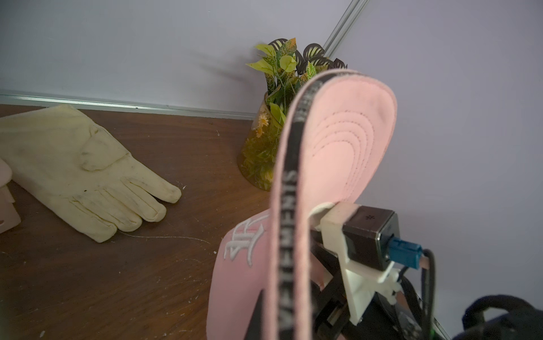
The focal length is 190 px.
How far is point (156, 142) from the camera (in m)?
0.394
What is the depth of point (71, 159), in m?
0.284
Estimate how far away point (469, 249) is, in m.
0.452
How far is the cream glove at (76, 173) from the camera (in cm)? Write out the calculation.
Real span ≈ 14.2 cm
Opposite edges: (49, 208), (109, 133)
Span in the image = √((109 − 49)² + (208 − 133)²) = 96 px
Depth = focal length × real span ÷ span in the image = 190 × 14.2 ÷ 96 = 28.1 cm
